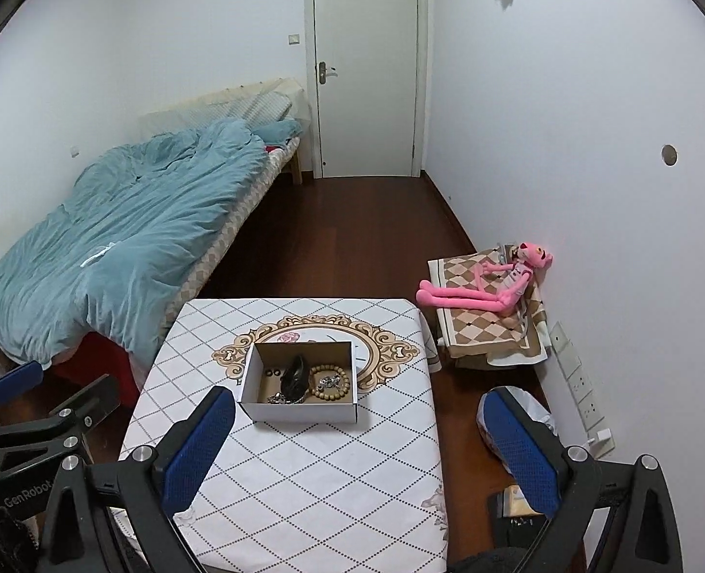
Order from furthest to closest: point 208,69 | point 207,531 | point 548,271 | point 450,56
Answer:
point 208,69
point 450,56
point 548,271
point 207,531

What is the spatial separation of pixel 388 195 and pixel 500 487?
203.2 centimetres

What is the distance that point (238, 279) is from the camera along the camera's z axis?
146.7 centimetres

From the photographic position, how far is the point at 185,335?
1.981ft

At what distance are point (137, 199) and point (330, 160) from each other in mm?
1714

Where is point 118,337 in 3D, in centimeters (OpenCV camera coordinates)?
(-51.7, 10.3, 50.6)

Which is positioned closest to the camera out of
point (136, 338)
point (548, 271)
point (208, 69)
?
point (136, 338)

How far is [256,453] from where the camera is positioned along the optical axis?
0.410 meters

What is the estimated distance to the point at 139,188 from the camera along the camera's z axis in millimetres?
1219

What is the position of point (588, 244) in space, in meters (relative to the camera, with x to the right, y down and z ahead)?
(0.638, -0.125, 0.623)

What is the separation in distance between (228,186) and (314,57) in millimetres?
1629

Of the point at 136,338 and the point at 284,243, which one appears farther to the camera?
the point at 284,243

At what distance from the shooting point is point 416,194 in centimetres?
224.8

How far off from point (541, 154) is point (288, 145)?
155.7 centimetres

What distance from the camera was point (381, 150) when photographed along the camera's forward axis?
2373 mm

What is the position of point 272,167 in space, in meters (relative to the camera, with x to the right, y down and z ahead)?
(-0.440, -0.660, 1.522)

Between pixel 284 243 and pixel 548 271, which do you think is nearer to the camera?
pixel 548 271

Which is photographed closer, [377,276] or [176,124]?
[377,276]

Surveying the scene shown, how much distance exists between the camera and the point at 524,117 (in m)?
0.843

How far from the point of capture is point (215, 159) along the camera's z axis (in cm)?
128.2

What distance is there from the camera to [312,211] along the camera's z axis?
2.025 metres

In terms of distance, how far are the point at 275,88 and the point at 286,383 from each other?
2255mm

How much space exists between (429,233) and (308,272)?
2.577 ft
